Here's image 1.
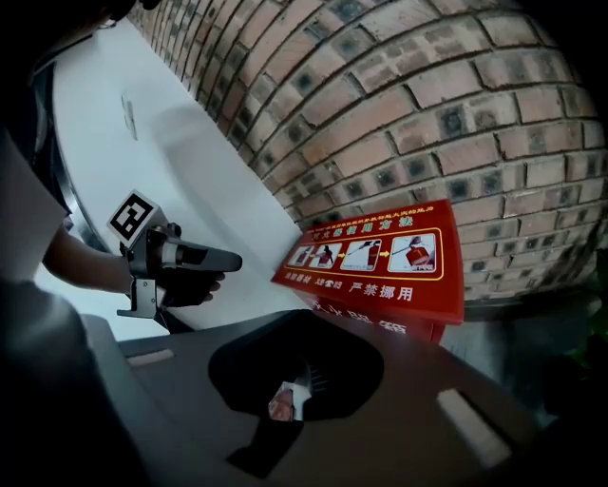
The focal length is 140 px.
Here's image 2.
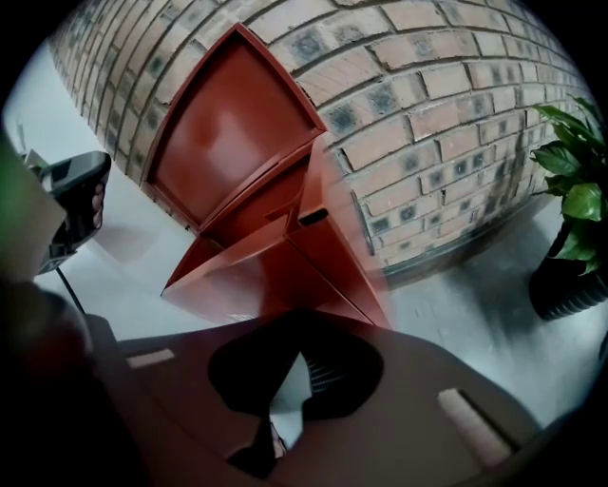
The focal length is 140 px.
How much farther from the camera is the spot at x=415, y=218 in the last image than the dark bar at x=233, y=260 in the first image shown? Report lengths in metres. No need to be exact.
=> 0.12 metres
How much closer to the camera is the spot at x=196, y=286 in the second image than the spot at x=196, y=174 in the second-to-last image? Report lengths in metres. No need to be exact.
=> 0.21 metres
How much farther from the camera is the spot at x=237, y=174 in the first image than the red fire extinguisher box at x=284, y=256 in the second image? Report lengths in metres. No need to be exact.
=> 0.33 metres
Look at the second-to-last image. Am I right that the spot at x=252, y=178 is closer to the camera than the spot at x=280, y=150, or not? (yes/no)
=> no
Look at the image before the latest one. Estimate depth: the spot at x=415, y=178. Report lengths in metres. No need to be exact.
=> 0.22 metres
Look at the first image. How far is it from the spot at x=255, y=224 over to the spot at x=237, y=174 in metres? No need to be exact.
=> 0.16 metres
